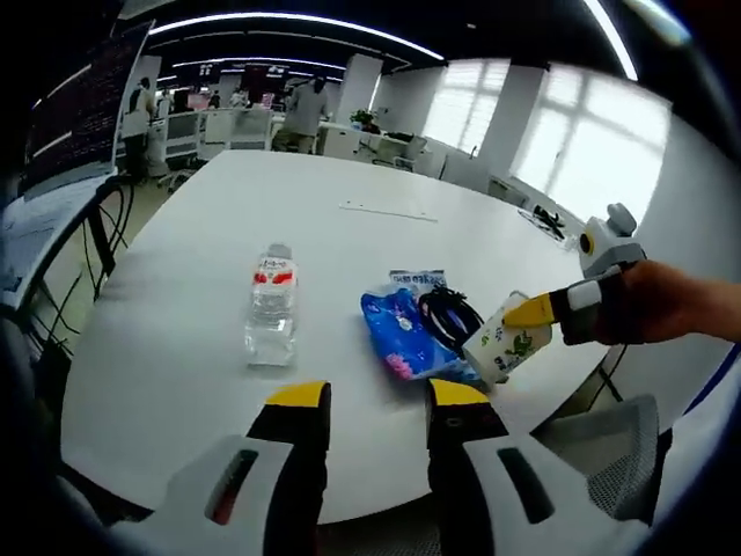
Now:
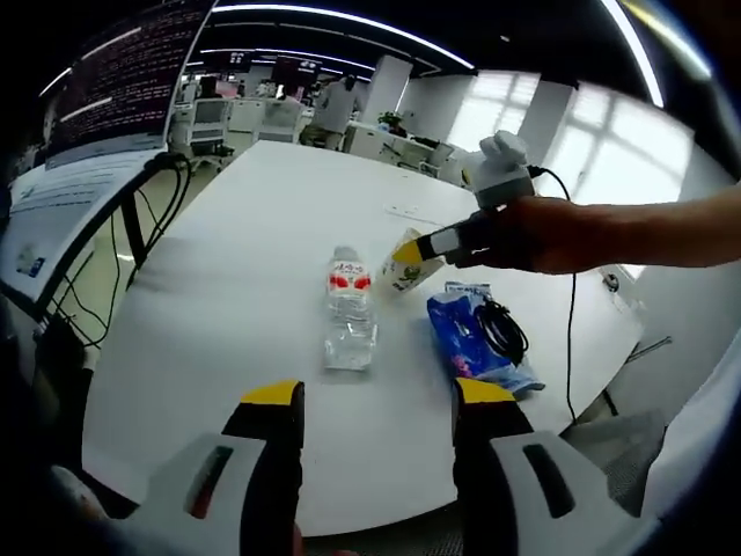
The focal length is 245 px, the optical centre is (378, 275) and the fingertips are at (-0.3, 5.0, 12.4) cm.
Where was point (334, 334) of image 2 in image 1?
[255, 330]
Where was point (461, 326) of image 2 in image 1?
[402, 319]
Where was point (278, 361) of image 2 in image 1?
[212, 360]
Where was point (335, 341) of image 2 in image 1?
[255, 337]
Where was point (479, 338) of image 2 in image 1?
[424, 331]
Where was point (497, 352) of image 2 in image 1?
[445, 346]
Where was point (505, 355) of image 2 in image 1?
[452, 348]
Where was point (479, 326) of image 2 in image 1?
[424, 317]
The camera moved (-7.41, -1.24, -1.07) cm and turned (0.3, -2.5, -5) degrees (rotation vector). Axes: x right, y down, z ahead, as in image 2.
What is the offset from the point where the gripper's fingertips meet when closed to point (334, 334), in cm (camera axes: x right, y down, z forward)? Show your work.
Match in image 1: (255, 330)
Lens distortion: too large to triangulate
Depth by eye ~ 23.5 cm
Right of the camera ~ -4.4 cm
Down from the camera ~ 5.8 cm
Offset = (right, down, depth) - fingertips = (-4.4, 5.8, 23.5) - (-0.3, 5.0, 12.4) = (-4.1, 0.8, 11.1) cm
Would the fingertips close on that exact spot? no
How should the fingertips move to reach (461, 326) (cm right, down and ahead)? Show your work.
Match in image 1: (402, 319)
Lens distortion: too large to triangulate
Depth by eye ~ 30.9 cm
Right of the camera ~ 11.1 cm
Down from the camera ~ 6.7 cm
Offset = (right, down, depth) - fingertips = (11.1, 6.7, 30.9) - (-0.3, 5.0, 12.4) = (11.4, 1.7, 18.5) cm
Would the fingertips close on that exact spot? no
